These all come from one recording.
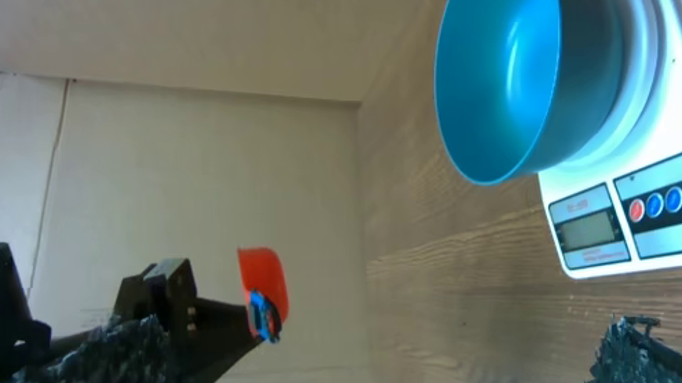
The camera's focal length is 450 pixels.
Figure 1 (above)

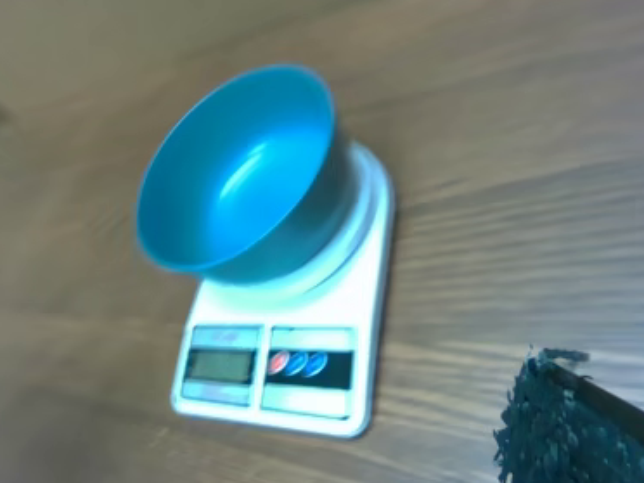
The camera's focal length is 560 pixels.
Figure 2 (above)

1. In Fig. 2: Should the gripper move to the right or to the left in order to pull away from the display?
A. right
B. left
A
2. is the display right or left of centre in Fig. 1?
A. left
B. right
B
